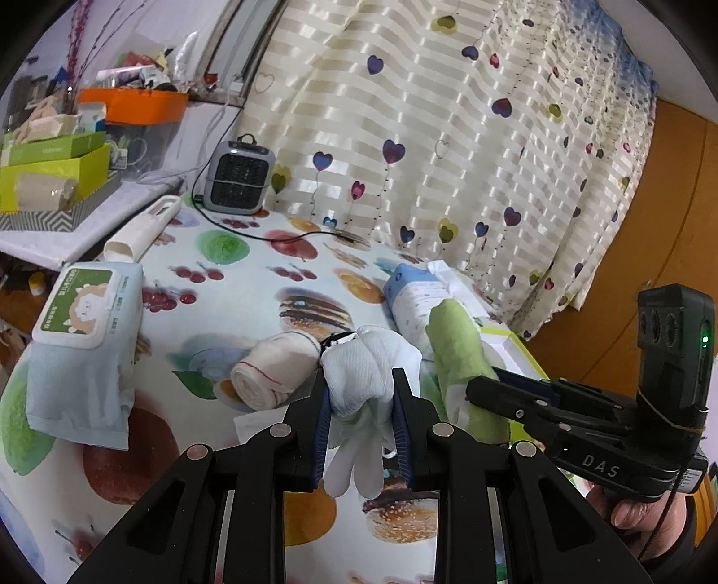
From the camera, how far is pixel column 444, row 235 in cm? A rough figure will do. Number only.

79

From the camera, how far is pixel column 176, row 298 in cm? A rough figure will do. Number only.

25

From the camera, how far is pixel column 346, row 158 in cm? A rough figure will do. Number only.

59

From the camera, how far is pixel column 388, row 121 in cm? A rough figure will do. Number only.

57

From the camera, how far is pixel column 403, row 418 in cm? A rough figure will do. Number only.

9

